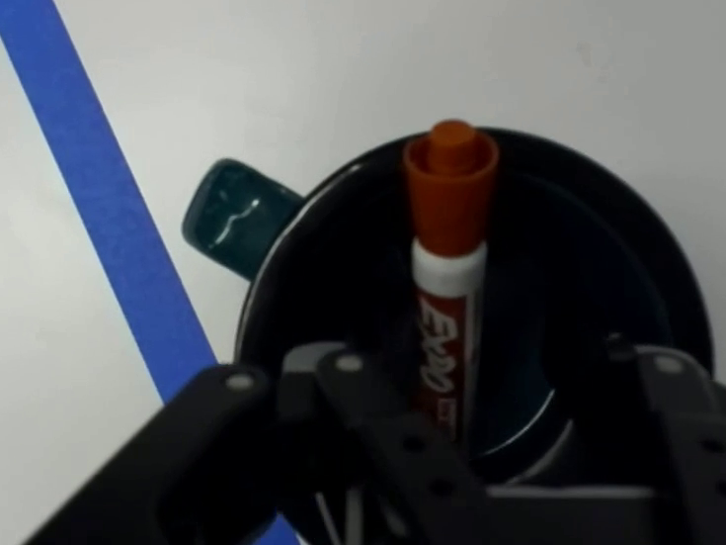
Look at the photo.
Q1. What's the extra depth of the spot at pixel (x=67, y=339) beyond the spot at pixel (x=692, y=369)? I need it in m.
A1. 0.130 m

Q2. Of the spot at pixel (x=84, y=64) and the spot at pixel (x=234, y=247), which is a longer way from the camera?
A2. the spot at pixel (x=84, y=64)

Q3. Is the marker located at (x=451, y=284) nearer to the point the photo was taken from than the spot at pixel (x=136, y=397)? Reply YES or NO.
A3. YES

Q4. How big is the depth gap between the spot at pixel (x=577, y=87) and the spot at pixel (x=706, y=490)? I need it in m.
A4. 0.164 m

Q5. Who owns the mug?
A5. Can't tell from the photo.

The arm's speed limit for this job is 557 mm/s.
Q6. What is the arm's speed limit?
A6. 557 mm/s

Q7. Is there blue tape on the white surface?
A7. Yes, a strip of blue tape is on it.

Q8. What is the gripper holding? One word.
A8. Nothing

